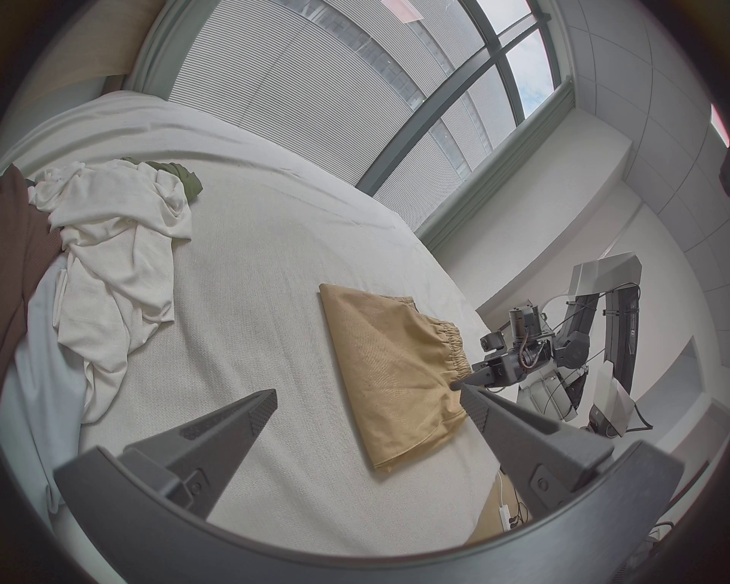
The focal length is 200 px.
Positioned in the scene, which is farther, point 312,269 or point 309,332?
point 312,269

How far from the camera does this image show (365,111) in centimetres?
94.5

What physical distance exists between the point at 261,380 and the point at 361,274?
0.989 feet

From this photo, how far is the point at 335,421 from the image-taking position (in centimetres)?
18.3

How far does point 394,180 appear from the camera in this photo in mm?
1330

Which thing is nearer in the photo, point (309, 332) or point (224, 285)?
point (224, 285)

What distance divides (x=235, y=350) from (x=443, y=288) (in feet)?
2.703

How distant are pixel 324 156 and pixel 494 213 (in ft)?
5.400

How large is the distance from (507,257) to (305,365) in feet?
6.615

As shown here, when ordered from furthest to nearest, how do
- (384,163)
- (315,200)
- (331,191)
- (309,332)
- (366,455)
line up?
(384,163), (331,191), (315,200), (309,332), (366,455)

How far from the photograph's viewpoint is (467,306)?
0.938 m

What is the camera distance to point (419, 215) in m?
1.681

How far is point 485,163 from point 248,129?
5.921 ft

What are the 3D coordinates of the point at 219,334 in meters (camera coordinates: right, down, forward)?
(-0.143, 0.041, 0.164)

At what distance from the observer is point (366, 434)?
0.597 ft

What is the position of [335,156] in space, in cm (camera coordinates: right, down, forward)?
(-18.8, -88.1, 111.4)

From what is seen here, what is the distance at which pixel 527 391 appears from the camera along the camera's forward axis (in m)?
1.695

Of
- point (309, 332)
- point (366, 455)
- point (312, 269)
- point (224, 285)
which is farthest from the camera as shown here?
point (312, 269)

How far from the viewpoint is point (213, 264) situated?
0.202m

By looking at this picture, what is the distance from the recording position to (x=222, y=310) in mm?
181

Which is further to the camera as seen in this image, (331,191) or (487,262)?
(487,262)

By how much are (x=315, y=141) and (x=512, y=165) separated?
1.797 meters

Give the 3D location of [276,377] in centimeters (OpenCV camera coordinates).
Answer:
(-8.8, 8.5, 17.7)
